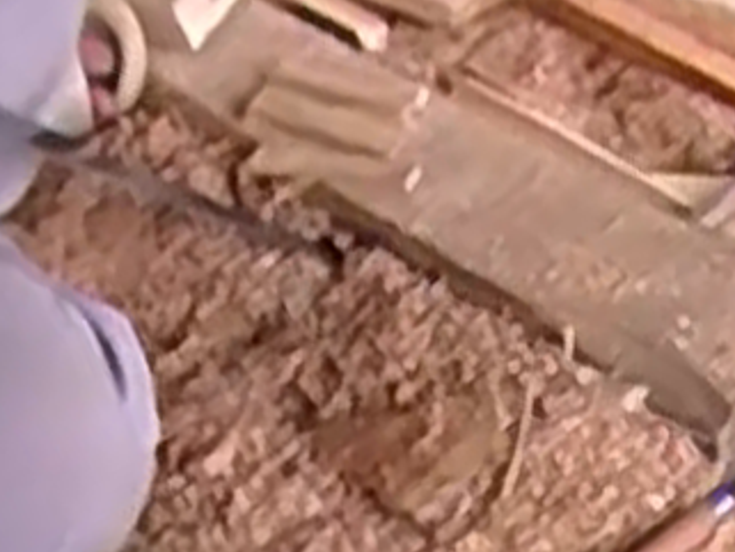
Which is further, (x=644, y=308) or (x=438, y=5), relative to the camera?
(x=438, y=5)

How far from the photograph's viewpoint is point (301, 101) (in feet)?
4.077

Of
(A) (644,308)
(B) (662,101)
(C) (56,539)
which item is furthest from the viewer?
(B) (662,101)

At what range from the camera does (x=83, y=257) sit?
1249 millimetres

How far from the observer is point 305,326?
44.60 inches

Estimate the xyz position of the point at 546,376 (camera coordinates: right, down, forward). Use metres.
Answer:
(0.101, 0.057, 1.041)

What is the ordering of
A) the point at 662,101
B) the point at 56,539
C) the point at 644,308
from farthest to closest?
the point at 662,101
the point at 644,308
the point at 56,539

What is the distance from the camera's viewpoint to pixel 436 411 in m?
1.050

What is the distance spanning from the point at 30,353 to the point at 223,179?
1.338 feet

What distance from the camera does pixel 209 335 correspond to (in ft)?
3.763

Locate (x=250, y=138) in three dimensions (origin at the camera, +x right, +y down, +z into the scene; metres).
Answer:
(-0.078, -0.092, 1.238)

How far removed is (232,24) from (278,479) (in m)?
0.378

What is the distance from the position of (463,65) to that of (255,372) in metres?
0.328

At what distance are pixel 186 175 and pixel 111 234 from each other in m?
0.072

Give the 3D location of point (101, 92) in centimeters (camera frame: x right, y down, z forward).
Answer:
(-18.1, -12.6, 127.3)

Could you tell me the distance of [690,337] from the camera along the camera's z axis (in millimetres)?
1037

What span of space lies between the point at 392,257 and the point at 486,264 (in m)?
0.071

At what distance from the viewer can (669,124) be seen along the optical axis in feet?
4.136

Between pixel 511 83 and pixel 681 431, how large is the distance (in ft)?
1.325

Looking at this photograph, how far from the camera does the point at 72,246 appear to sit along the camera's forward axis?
124.3cm

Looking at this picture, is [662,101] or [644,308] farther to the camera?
[662,101]

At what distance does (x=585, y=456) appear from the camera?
3.310 feet
